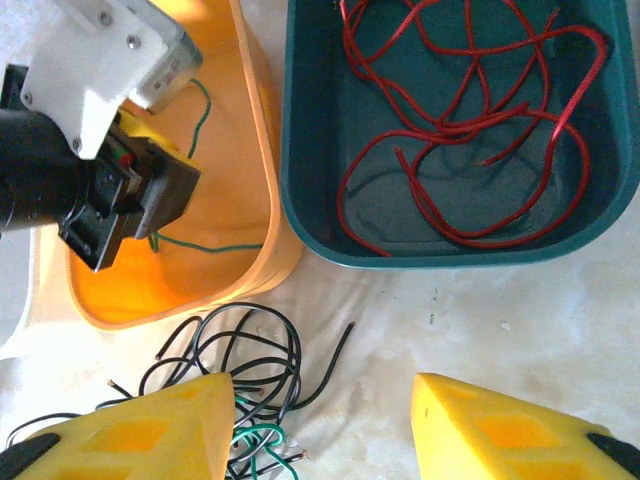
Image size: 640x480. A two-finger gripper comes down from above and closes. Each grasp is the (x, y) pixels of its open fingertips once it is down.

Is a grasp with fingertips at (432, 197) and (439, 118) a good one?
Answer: No

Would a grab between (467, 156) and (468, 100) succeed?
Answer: Yes

